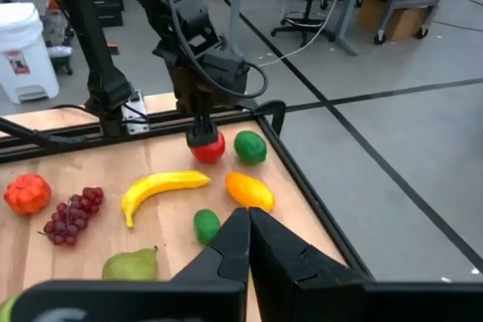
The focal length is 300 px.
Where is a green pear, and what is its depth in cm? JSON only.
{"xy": [128, 266], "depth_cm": 43.7}
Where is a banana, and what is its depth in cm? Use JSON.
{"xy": [159, 183], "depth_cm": 60.4}
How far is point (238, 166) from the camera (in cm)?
68.1
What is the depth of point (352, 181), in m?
1.800
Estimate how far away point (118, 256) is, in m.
0.450
